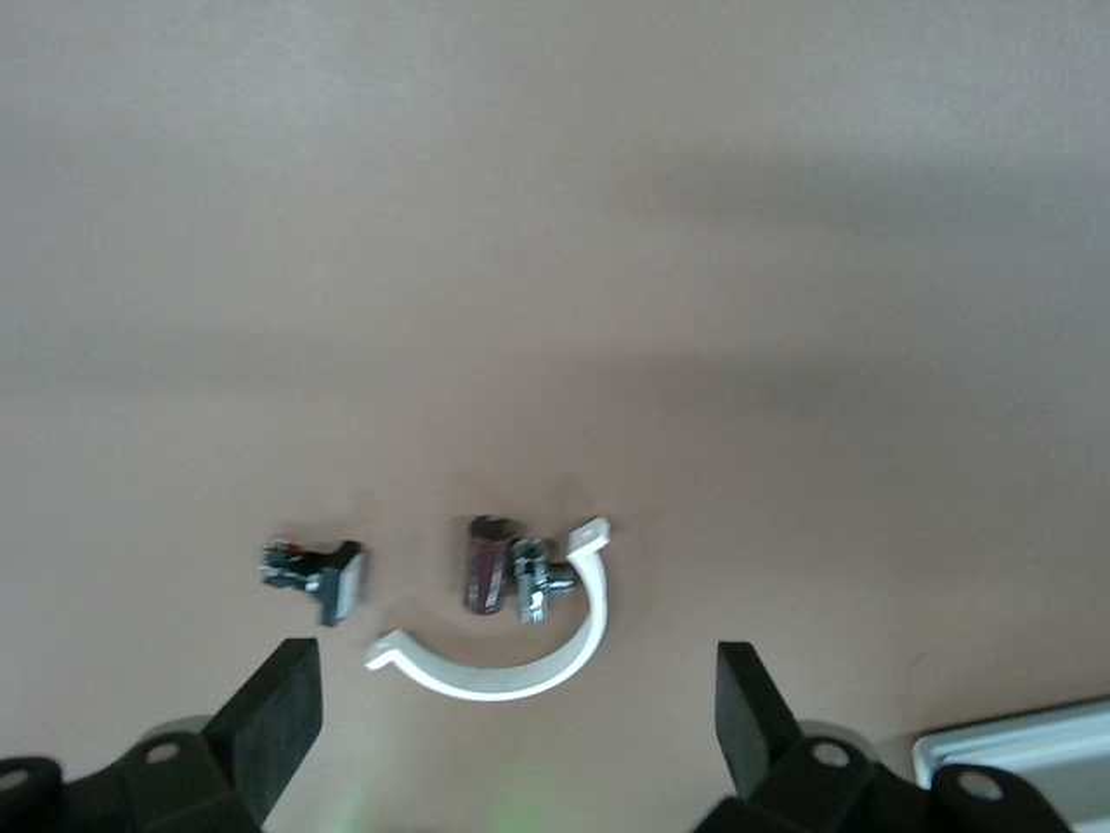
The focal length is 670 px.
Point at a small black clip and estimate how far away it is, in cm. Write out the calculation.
Pixel: (321, 578)
Edge pixels: (264, 582), (361, 584)
Size in the image = √((361 − 264)² + (584 − 582)²) = 97 px
Physical size ≈ 6.4 cm
Depth = focal length × physical size ÷ size in the image = 670 × 6.4 ÷ 97 = 44.2 cm
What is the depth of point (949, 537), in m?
0.453
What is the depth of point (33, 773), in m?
0.098
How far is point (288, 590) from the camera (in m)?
0.470
